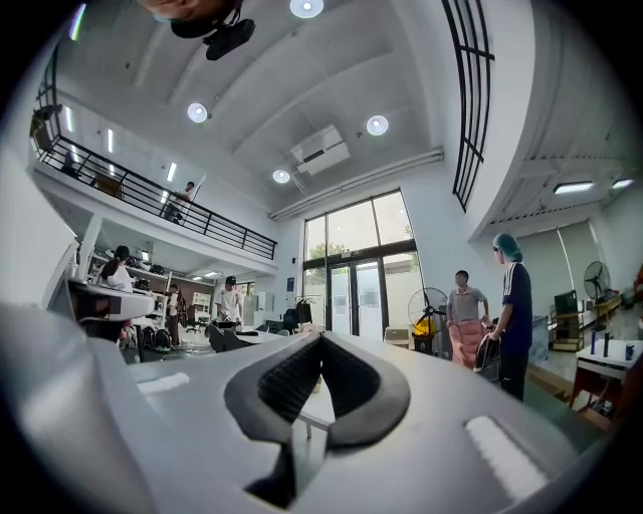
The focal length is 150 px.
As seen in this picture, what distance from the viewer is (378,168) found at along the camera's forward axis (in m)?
3.838

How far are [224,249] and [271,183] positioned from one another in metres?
3.278

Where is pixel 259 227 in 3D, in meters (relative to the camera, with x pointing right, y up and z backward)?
(-2.276, 1.095, -5.374)

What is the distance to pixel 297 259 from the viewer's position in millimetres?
5063

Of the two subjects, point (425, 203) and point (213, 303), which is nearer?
point (425, 203)

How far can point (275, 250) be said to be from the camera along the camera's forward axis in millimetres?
5823

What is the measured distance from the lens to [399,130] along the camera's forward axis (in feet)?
10.900

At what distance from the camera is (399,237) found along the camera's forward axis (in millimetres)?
3773

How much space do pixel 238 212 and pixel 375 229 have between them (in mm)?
4462

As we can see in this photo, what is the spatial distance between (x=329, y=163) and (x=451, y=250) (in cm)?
392.7

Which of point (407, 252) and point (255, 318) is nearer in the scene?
point (407, 252)

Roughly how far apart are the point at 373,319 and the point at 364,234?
7.875ft

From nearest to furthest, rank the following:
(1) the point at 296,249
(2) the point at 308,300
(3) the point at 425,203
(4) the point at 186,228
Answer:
(4) the point at 186,228 < (3) the point at 425,203 < (2) the point at 308,300 < (1) the point at 296,249

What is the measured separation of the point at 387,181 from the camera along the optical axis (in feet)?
13.354

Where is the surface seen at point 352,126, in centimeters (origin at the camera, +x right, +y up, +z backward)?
(88.2, 366.9, -346.9)

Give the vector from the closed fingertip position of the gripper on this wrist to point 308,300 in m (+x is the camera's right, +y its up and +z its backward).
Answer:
(-0.354, -1.282, -4.382)

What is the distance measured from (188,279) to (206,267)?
268.1 centimetres

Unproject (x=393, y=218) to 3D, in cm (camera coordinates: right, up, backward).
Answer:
(206.0, 109.4, -400.9)

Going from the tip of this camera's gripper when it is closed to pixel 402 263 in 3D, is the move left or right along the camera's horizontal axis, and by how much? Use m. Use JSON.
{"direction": "right", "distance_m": 2.082}

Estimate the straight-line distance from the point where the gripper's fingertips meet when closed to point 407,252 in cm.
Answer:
410.2

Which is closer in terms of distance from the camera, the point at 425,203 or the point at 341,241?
the point at 425,203

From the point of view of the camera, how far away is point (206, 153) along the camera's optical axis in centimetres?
364.6

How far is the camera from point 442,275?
2764 mm

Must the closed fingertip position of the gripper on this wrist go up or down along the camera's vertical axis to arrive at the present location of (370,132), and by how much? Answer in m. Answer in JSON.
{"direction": "up", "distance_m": 3.044}

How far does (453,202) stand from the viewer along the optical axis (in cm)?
292.9

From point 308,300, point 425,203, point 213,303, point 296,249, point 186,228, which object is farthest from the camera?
point 213,303

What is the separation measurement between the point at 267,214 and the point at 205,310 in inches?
244.07
